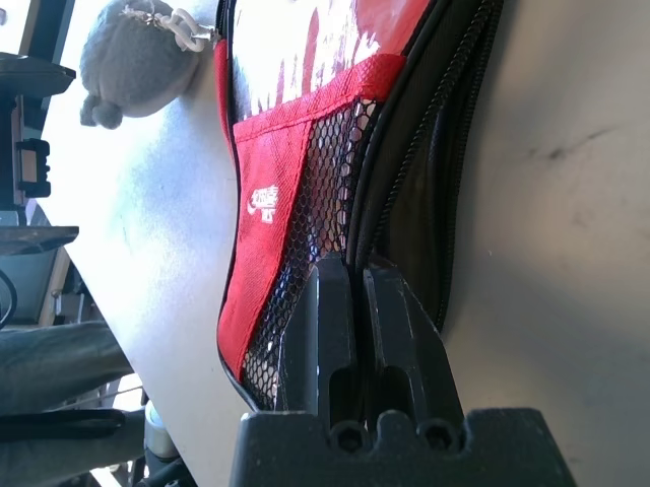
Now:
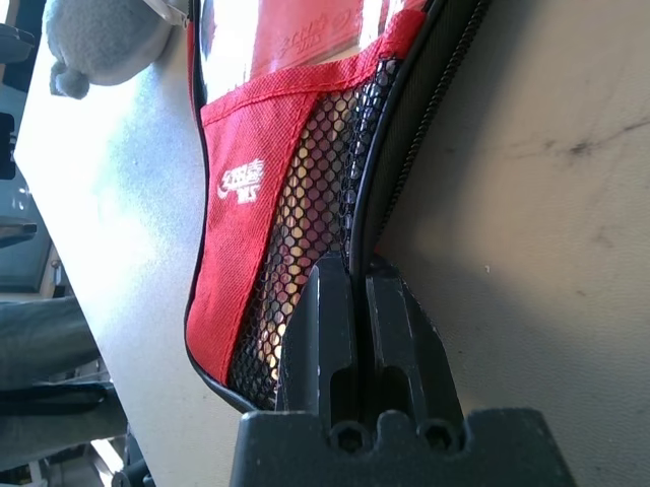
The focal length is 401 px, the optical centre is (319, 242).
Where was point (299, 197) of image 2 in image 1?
moved
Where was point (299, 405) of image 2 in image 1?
on the gripper
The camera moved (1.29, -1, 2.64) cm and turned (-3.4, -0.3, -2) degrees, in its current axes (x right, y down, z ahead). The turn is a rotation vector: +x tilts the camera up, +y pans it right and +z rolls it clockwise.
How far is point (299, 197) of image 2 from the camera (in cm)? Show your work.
In image 1: it moved, so can't triangulate
Depth ≈ 12.9 cm
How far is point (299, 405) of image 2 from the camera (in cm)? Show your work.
In image 1: it moves with the camera, so can't triangulate
Depth ≈ 7.7 cm
